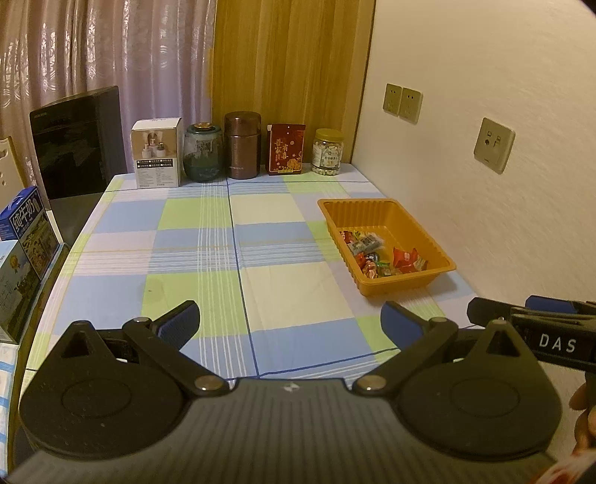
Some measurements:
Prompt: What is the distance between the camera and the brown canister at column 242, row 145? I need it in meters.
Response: 0.780

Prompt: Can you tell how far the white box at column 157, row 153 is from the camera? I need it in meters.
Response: 0.688

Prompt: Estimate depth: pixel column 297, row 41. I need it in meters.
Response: 0.711

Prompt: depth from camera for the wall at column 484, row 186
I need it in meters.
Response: 0.462

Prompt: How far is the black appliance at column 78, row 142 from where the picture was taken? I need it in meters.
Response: 0.740

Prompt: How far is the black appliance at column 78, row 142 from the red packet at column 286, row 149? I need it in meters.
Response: 0.748

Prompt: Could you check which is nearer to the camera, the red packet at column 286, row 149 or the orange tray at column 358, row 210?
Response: orange tray

